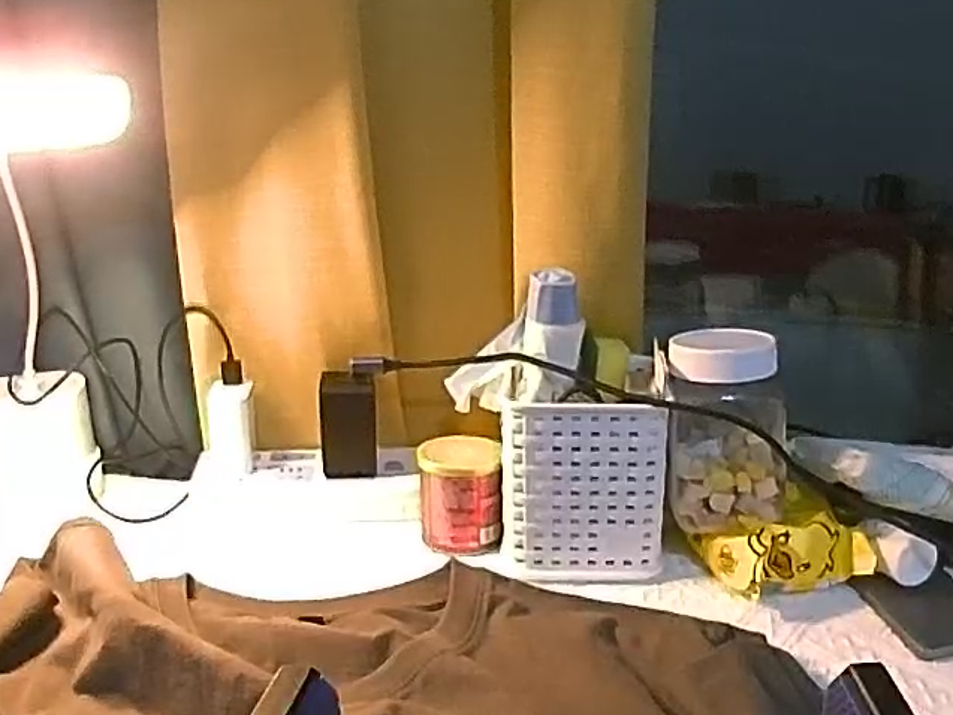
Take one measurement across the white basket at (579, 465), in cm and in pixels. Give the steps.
Actual span ≈ 9.3 cm
Edge pixels: (504, 491), (665, 491)
Span in the image = 665 - 504 = 161 px
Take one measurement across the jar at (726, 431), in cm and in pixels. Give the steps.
Actual span ≈ 6.9 cm
Edge pixels: (670, 433), (787, 429)
Span in the image = sqrt((787 - 670)^2 + (433 - 429)^2) = 117 px
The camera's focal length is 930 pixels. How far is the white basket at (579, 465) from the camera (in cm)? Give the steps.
Distance from the camera = focal length * actual span / span in the image = 930 * 9.3 / 161 = 53.7 cm
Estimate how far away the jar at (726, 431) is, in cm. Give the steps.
Distance from the camera = focal length * actual span / span in the image = 930 * 6.9 / 117 = 54.8 cm
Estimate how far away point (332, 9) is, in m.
0.497
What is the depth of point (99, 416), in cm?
64.5
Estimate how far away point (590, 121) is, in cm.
51.8
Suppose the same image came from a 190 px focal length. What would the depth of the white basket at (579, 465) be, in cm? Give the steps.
Distance from the camera = focal length * actual span / span in the image = 190 * 9.3 / 161 = 11.0 cm
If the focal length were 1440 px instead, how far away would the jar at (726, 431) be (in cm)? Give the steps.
Distance from the camera = focal length * actual span / span in the image = 1440 * 6.9 / 117 = 84.9 cm
